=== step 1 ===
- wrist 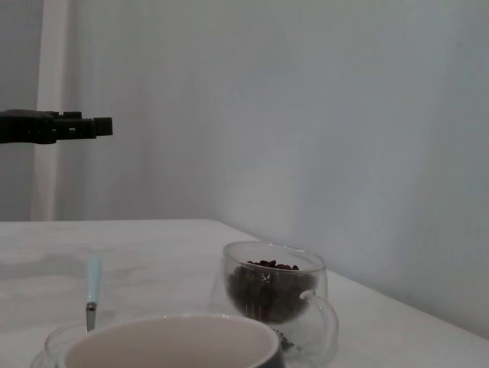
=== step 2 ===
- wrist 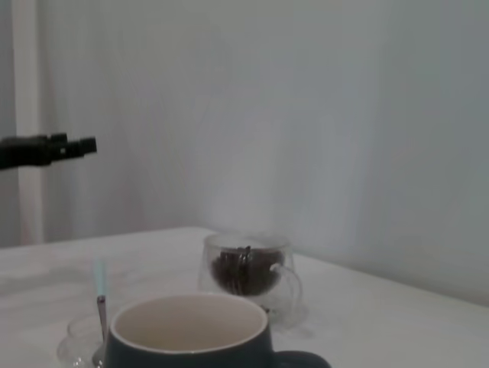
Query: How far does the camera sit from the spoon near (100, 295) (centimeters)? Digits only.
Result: 43.0
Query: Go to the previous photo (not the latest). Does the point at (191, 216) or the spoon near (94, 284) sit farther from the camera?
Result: point at (191, 216)
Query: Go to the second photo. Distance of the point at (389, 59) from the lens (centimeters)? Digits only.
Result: 58.0
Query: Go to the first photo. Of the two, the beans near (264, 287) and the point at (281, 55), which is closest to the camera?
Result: beans near (264, 287)
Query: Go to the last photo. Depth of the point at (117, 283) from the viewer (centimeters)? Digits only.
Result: 57.2
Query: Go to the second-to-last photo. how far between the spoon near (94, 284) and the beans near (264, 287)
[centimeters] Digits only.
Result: 13.4
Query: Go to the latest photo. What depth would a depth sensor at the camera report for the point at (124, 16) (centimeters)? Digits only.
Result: 102.6
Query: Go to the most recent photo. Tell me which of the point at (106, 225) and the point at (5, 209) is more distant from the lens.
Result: point at (5, 209)
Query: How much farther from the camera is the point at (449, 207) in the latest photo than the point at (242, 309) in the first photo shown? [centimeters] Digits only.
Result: 17.9
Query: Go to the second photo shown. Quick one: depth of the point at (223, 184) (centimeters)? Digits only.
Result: 84.1
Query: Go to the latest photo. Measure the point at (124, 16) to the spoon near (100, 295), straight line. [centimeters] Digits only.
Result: 77.2
